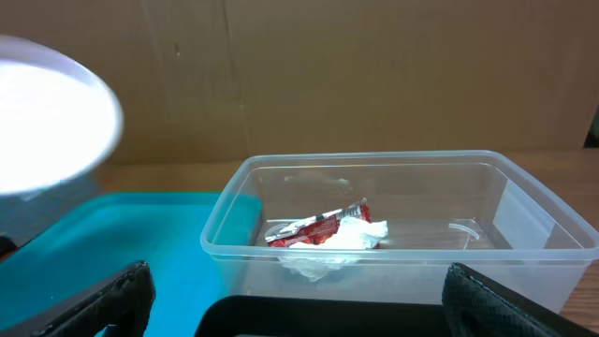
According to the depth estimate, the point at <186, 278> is 13.7in from the camera.
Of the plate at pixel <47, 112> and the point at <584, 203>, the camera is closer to the plate at pixel <47, 112>.
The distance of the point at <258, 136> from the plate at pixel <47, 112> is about 14.5in.
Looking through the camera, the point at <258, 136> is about 24.7in away.
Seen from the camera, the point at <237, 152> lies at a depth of 25.5in.
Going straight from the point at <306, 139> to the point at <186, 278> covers 14.3in.
